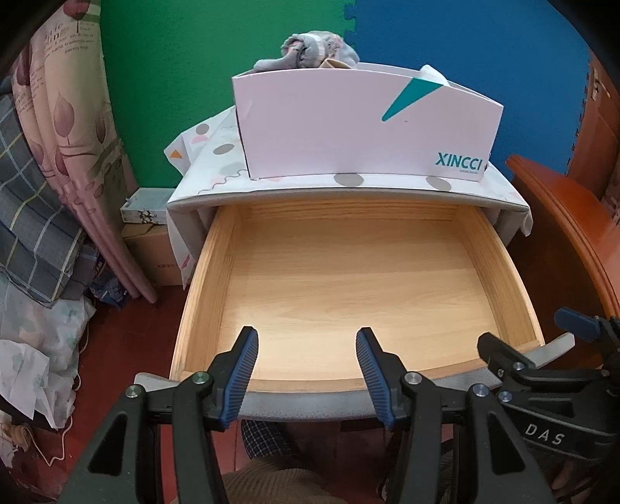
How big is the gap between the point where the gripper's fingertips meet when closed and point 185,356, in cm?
14.1

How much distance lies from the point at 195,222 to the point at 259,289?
0.13m

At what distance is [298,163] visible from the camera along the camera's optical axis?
0.23m

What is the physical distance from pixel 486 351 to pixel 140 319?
0.87m

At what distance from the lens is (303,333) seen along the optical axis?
11.19 inches

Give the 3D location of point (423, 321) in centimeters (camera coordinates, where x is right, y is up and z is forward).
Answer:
(15.5, -7.2, 28.4)

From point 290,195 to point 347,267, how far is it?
152 mm

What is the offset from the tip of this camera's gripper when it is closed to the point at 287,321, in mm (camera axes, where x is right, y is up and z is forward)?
(-24, -34, 165)

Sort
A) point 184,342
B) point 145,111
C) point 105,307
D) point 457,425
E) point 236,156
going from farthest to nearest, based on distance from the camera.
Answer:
1. point 105,307
2. point 145,111
3. point 236,156
4. point 184,342
5. point 457,425

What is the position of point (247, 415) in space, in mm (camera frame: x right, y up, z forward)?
(-39, -97, 131)

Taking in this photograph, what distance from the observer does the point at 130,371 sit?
0.54 m

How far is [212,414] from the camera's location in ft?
0.20

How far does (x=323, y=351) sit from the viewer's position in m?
0.27

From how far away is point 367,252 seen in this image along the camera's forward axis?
36.0 cm

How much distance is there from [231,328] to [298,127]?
247 mm

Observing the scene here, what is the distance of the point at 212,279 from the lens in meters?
0.28

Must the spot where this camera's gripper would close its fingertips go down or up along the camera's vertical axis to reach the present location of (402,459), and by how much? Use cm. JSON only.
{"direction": "down", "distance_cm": 1.8}

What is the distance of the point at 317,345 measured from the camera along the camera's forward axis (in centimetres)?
27.5

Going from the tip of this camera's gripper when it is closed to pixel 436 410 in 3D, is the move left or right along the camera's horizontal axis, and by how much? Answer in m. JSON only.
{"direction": "right", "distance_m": 0.042}

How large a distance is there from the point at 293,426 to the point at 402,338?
41.4 cm

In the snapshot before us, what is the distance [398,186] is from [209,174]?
0.22 metres

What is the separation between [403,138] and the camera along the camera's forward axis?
20.8 cm

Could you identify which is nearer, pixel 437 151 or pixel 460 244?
pixel 437 151

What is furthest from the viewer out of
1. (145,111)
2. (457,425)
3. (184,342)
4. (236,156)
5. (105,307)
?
(105,307)

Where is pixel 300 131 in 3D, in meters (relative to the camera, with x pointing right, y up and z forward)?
(-0.006, 0.132, 0.204)
